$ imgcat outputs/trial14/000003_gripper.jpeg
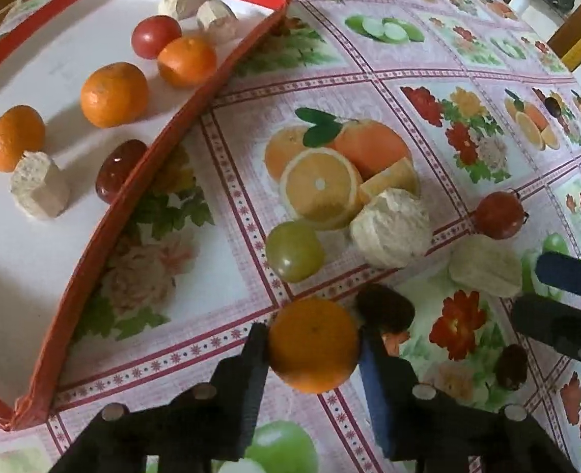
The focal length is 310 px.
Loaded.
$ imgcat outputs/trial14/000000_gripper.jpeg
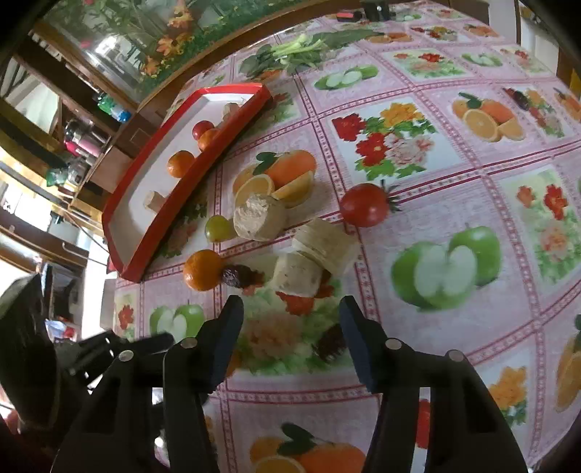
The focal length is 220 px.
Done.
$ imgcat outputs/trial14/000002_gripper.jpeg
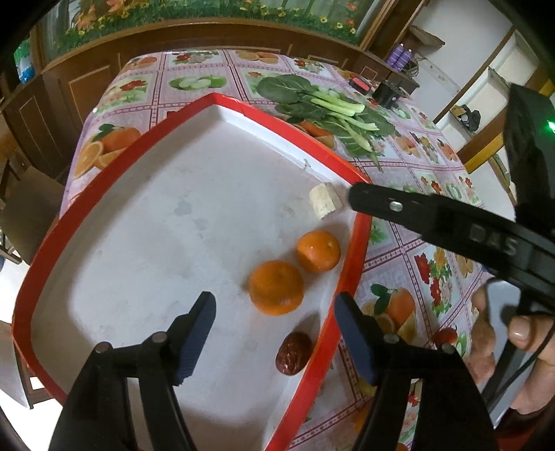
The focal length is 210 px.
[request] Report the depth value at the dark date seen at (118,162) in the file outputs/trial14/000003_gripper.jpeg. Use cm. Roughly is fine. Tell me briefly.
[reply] The camera is 12cm from the dark date seen at (118,162) in the file outputs/trial14/000003_gripper.jpeg.
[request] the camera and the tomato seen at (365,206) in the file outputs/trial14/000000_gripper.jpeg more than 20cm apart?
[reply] no
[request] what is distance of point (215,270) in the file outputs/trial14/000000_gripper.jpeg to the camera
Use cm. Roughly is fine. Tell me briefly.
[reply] Roughly 17cm.
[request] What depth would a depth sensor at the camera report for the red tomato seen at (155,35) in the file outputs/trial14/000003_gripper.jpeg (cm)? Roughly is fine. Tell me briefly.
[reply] Roughly 14cm.
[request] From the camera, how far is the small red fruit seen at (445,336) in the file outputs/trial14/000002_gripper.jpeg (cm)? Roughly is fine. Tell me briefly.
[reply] I'd estimate 17cm.
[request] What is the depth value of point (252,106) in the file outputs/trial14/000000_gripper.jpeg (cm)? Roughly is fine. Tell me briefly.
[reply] 23cm, roughly.
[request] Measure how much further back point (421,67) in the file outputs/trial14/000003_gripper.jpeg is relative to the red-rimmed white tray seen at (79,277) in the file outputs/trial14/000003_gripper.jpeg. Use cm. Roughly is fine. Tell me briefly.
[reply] Depth difference is 13cm.
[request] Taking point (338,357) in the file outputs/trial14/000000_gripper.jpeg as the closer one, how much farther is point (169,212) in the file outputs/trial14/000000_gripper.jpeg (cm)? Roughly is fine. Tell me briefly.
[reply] I'd say 9cm.
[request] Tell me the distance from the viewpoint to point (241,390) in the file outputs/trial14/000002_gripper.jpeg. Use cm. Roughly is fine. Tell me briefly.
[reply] 12cm, roughly.
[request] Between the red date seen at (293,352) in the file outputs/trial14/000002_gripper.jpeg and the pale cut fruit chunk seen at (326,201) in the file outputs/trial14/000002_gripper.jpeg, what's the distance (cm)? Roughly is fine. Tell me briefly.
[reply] Looks like 12cm.
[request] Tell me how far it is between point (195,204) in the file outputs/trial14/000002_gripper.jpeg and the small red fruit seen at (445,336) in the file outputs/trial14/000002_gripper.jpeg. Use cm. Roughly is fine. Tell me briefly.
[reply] Close to 30cm.
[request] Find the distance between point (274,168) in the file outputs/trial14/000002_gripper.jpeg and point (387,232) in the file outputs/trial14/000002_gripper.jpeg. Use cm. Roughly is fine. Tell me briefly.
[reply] That's roughly 14cm.
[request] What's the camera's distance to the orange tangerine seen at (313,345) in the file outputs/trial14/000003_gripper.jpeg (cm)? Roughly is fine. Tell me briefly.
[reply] About 10cm.
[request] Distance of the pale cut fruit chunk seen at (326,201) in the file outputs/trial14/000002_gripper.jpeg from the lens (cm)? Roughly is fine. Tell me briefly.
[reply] Somewhere near 17cm.
